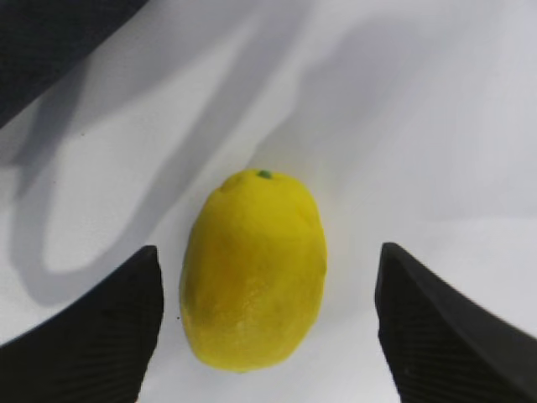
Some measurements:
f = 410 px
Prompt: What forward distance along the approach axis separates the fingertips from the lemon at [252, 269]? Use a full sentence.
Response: Only counting the approach direction, the lemon at [252, 269] is forward of the fingertip plane by 0.7 cm.

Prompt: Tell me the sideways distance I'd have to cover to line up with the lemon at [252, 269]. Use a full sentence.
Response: Measured sideways from the fingers, the position of the lemon at [252, 269] is 0.4 cm to the left.

